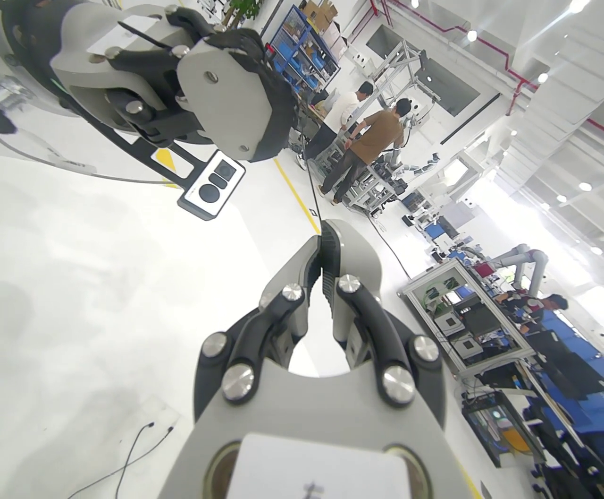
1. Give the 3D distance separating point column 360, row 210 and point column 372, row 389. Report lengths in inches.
I get 178.6 in.
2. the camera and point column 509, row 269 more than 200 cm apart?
Yes
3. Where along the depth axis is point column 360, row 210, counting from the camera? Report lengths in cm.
Around 448.1 cm.
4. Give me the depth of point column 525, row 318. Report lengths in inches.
Maybe 104.8 in.
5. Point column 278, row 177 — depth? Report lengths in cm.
It's 271.0 cm away.
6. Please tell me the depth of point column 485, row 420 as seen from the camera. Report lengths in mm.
2146 mm from the camera.
